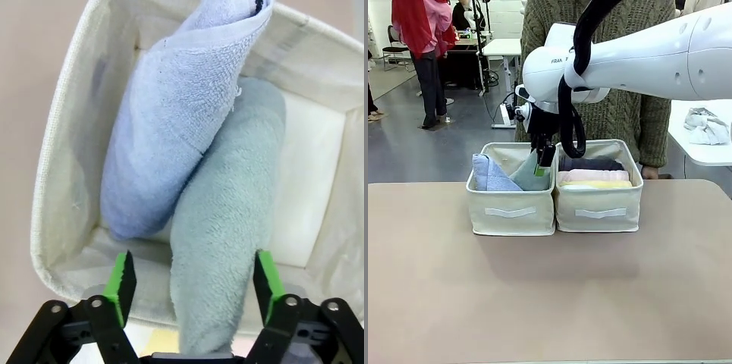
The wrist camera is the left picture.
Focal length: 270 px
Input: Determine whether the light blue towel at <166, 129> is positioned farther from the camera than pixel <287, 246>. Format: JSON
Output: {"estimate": false}
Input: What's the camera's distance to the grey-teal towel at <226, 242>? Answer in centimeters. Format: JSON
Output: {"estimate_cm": 13.6}
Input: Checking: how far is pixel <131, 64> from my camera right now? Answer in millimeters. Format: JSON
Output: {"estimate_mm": 263}
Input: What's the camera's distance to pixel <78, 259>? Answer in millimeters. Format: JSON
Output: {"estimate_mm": 200}
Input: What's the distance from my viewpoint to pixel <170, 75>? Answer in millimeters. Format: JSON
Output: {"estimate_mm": 144}
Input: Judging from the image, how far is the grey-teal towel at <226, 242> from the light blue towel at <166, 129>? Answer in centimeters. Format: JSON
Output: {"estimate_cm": 7.9}
